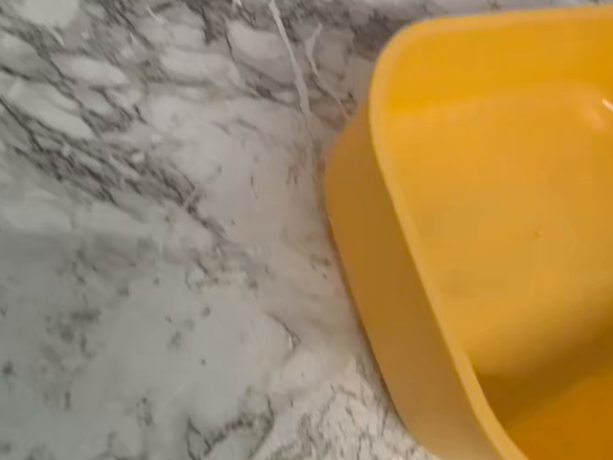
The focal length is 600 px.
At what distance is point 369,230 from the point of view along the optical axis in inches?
7.79

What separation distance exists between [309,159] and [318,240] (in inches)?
1.29

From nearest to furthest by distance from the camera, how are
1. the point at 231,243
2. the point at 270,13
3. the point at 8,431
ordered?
the point at 8,431, the point at 231,243, the point at 270,13

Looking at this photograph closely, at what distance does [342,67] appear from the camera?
10.59 inches

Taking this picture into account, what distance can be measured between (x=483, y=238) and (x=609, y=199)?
9.8 cm

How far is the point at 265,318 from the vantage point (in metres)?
0.223

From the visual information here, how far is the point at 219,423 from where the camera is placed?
0.206 meters

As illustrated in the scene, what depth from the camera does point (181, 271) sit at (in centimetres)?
21.4

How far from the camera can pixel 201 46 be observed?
0.240m

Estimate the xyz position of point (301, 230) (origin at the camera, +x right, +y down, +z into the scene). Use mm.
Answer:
(-2, -1, 238)

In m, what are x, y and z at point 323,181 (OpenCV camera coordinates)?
(0.008, -0.020, 0.248)

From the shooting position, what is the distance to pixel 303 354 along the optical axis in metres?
0.225

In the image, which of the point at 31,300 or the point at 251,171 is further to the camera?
the point at 251,171

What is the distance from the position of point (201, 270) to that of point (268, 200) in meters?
0.038

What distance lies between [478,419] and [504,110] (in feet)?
0.590

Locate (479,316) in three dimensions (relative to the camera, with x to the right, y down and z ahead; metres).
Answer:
(0.075, 0.033, 0.261)

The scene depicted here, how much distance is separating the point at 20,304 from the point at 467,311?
0.563 feet

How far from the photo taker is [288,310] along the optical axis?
0.746 ft

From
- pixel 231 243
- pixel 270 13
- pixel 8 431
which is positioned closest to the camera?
pixel 8 431

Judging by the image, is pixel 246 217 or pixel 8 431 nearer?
pixel 8 431

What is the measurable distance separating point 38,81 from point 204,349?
10.6 cm

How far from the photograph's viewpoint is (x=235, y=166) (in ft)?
0.765
